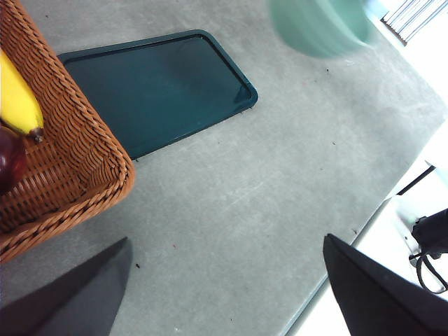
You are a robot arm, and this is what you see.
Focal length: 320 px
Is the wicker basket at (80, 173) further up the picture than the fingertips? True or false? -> true
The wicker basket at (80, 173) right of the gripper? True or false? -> false
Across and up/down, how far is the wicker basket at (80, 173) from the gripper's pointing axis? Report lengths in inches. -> left by 6.1 in, down by 1.9 in
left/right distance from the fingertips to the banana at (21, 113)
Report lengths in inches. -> left by 7.6 in
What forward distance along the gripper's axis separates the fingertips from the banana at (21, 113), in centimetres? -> 18.8 cm
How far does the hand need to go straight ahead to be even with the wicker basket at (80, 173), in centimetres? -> 20.1 cm
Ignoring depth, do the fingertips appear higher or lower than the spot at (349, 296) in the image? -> higher
